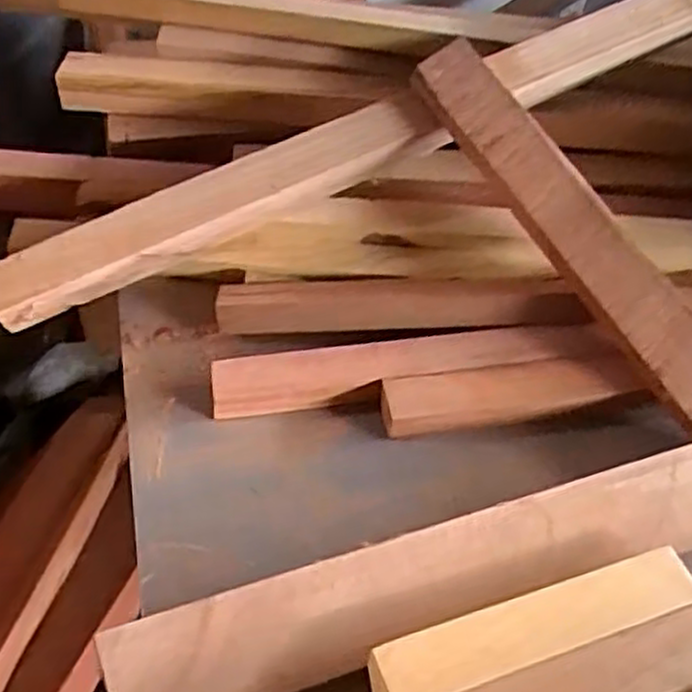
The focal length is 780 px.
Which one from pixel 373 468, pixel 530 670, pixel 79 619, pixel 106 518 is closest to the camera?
pixel 530 670

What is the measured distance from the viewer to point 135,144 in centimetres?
79.9

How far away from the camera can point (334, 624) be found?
20.32 inches

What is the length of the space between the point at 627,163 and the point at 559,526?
0.436 meters

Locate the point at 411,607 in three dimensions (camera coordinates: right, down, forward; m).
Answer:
(0.043, 0.173, 0.528)

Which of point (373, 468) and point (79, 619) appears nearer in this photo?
point (373, 468)

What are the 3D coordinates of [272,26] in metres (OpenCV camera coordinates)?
(-0.079, -0.345, 0.827)

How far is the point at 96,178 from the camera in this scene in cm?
76.0

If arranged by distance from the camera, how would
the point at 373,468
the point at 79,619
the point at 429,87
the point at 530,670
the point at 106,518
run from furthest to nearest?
the point at 106,518
the point at 79,619
the point at 429,87
the point at 373,468
the point at 530,670

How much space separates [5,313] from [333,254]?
298mm

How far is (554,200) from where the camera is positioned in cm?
69.3

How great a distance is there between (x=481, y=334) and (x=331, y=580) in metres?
0.266

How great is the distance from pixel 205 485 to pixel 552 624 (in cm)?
26.8

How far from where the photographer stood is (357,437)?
2.113 feet

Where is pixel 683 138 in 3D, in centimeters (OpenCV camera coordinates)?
(34.8, -21.5, 81.0)

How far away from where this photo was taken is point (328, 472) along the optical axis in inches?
24.30

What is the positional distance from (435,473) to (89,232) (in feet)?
1.168

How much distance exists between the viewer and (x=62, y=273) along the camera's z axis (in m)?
0.650

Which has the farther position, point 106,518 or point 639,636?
point 106,518

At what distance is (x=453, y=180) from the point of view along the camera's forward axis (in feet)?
2.598

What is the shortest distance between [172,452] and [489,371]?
10.70 inches

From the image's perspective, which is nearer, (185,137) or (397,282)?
(397,282)

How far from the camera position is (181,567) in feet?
1.846
